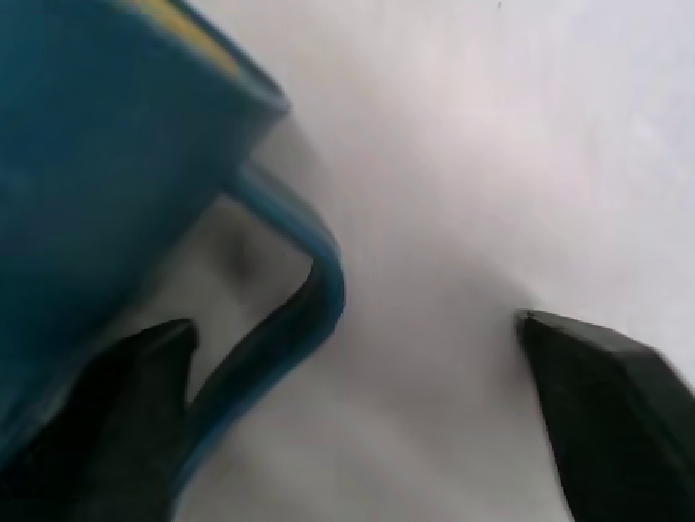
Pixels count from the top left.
Operator: Checking: how far is pixel [278, 317] from my camera right now? Answer in cm. Return JSON.
Robot: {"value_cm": 10.4}
Operator: Out of pixel [422, 147] and pixel [669, 452], which is closer in? Return JSON.
Robot: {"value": "pixel [669, 452]"}
Operator: How far is pixel [665, 205] from where the picture was taken? Answer in cm. Return JSON.
Robot: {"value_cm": 10.1}
Operator: If I drew a straight line from pixel [594, 231] to pixel [665, 205], how long would it be? Answer in cm. Return JSON.
Robot: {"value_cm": 1.2}
Operator: Give me the range from the camera to pixel [367, 62]. Answer in cm. Return JSON.
Robot: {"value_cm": 10.1}
Operator: Range to pixel [594, 231]? Answer in cm. Return JSON.
Robot: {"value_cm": 10.2}
